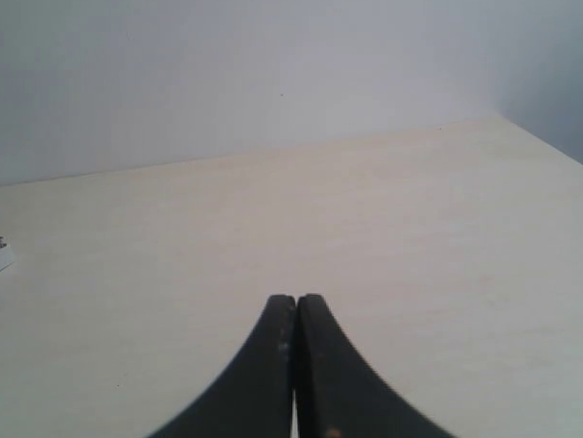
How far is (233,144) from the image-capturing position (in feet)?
2.252

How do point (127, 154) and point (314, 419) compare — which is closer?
point (314, 419)

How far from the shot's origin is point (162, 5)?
56.5cm

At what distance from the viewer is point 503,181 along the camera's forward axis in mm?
573

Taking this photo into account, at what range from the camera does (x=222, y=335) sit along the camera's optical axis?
392 mm

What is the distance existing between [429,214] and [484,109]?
0.979 feet

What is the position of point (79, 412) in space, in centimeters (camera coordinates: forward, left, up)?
(34.1, 14.8, -13.5)

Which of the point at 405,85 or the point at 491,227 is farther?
the point at 405,85

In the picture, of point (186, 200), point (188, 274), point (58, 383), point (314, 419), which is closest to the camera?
point (314, 419)

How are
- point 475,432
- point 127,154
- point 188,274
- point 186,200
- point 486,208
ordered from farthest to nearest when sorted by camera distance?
point 127,154
point 186,200
point 486,208
point 188,274
point 475,432

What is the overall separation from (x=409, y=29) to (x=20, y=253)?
0.550 m

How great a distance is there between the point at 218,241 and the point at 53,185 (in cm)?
29.0

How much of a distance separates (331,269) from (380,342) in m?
0.098

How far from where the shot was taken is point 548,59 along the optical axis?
2.269 feet

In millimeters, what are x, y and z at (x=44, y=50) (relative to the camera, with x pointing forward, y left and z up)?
(574, 300, 205)

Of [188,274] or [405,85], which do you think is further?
[405,85]

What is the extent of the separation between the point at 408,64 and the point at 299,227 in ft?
1.017

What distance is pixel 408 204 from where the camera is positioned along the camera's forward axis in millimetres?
544

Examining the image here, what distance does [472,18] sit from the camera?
639 mm

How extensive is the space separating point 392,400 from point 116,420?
312 mm

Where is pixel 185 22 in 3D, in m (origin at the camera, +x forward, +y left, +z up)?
(0.581, 0.132, 0.244)

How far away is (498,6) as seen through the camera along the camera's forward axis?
634mm

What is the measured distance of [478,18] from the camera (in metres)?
0.640
